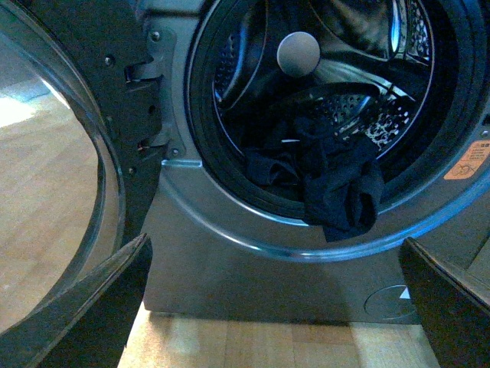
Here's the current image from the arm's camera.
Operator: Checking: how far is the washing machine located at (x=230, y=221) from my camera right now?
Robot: 18.9 in.
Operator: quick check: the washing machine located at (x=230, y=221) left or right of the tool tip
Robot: Left.
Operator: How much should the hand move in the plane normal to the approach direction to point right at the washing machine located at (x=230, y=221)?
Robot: Left by 1.2 in, down by 8.6 in.
